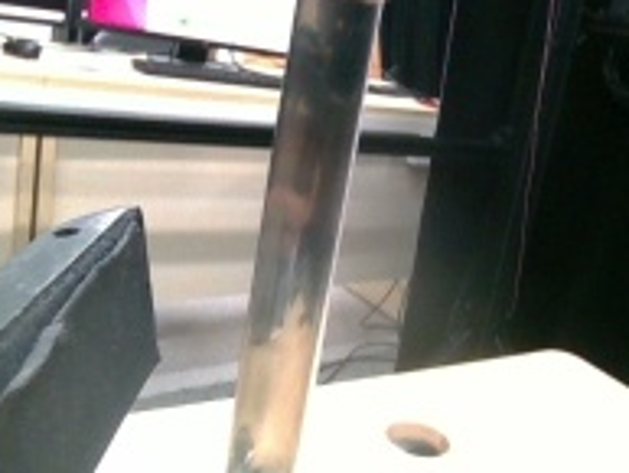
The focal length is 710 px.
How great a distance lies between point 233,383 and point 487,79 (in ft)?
3.215

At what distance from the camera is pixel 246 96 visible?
4.936 ft

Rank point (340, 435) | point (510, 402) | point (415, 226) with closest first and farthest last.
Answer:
point (340, 435) < point (510, 402) < point (415, 226)

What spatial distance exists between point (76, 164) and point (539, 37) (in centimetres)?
94.3

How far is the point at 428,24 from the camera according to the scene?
6.606 feet

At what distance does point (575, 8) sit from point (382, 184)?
679 mm

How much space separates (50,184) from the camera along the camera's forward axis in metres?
1.394

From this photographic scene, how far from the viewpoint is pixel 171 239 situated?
1570mm

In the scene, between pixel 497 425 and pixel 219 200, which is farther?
pixel 219 200

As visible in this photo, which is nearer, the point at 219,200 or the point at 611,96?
the point at 611,96

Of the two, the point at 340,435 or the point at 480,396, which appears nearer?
the point at 340,435

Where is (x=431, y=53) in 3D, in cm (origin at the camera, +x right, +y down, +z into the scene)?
(34.5, -53.4, 201.9)

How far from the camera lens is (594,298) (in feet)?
4.742

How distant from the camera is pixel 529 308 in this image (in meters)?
1.537

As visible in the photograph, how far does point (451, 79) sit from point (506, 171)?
23.7cm

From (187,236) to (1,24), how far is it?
66.3cm

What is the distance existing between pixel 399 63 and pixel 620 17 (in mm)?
934

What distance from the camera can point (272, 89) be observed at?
1.628 meters

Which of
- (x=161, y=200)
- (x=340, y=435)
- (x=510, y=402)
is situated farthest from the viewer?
(x=161, y=200)

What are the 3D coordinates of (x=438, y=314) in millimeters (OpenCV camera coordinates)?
(275, 171, 1552)

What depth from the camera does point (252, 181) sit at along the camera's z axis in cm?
162.3

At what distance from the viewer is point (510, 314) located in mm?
1535

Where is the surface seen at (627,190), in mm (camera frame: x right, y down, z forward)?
(631, -91, 1368)
